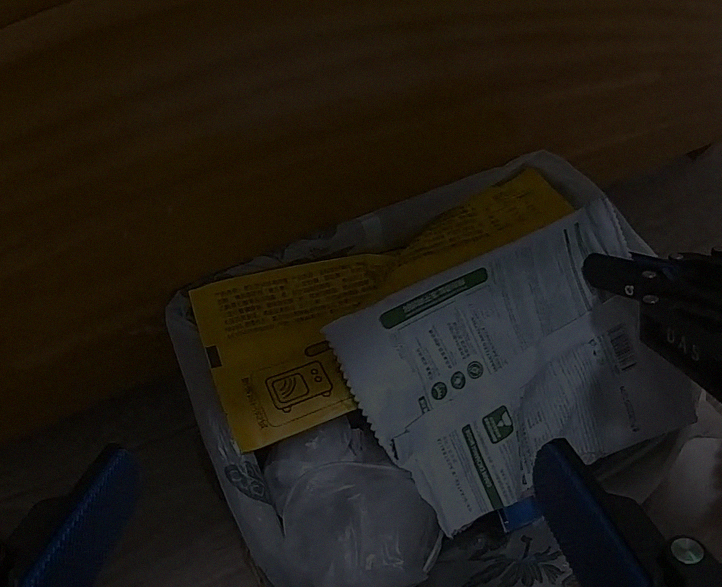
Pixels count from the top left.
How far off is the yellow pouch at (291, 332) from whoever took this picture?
I'd say 22.6cm.
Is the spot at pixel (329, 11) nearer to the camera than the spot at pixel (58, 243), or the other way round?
I'd say the spot at pixel (329, 11).
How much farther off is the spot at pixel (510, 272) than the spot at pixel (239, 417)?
Around 4.0cm deeper.
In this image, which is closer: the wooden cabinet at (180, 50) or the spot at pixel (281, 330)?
Pretty sure it's the wooden cabinet at (180, 50).
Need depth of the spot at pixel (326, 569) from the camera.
Approximately 17.3cm.
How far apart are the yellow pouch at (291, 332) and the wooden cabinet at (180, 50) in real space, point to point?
Looks like 14.3cm.
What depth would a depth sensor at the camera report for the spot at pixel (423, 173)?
Around 23.8cm.
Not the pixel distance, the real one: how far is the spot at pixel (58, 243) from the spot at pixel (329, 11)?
Roughly 11.3cm in a straight line.
